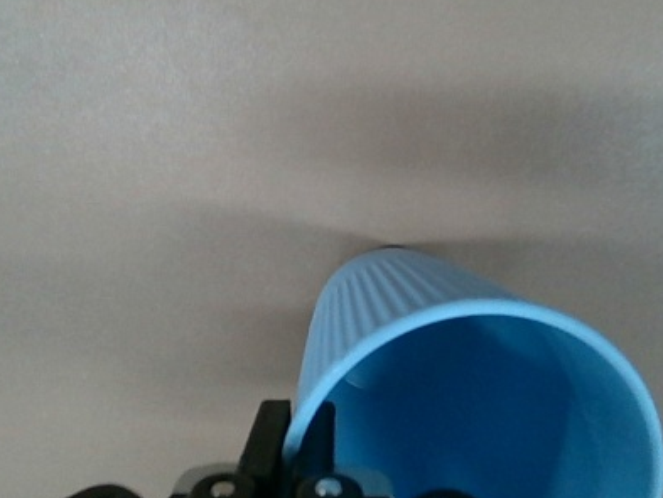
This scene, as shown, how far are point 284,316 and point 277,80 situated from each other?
0.086m

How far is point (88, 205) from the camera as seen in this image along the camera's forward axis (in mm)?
235

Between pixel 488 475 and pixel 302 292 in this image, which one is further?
pixel 302 292

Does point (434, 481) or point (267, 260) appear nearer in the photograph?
point (434, 481)

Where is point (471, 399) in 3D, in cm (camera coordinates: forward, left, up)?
(22.1, -4.7, -5.0)

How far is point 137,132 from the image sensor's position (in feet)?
0.752

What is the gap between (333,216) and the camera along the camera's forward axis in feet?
0.773

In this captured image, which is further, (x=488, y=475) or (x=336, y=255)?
(x=336, y=255)

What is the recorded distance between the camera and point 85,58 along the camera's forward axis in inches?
8.80

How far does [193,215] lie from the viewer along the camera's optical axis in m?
0.236

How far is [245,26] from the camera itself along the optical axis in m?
0.221

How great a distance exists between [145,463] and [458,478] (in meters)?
0.126

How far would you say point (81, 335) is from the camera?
0.807 ft

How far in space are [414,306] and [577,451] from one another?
0.246ft

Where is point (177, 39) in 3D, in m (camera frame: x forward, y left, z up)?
(0.222, 0.053, 0.072)

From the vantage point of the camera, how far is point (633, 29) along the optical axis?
22.0cm

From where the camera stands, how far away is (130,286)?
24.2cm

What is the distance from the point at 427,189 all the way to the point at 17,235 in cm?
15.0

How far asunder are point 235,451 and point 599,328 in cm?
14.6

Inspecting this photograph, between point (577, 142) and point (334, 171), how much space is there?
0.284 ft

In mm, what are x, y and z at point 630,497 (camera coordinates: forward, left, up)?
(147, -67, -55)
